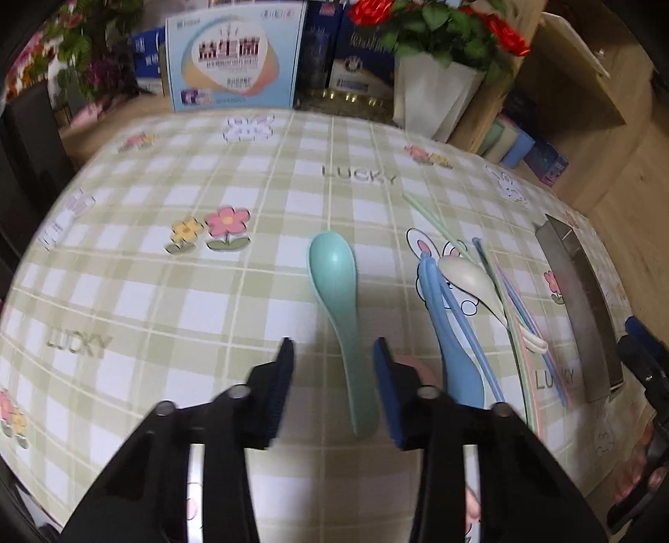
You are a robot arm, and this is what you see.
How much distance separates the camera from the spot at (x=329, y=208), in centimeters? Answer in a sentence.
Measured from the camera, the spot at (x=329, y=208) is 24.5cm away.
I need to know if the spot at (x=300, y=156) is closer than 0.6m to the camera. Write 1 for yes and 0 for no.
1
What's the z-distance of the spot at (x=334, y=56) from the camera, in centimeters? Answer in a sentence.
The camera sees the spot at (x=334, y=56) at a depth of 45.8cm.
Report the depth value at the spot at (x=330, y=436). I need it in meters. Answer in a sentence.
The distance between the lens and the spot at (x=330, y=436) is 0.140m.
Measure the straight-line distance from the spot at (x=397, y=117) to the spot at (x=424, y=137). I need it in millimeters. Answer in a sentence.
The actual distance between the spot at (x=397, y=117) and the spot at (x=424, y=137) is close to 84mm.
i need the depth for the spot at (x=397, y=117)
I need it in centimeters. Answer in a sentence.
The estimated depth of the spot at (x=397, y=117) from the camera is 43.4cm.
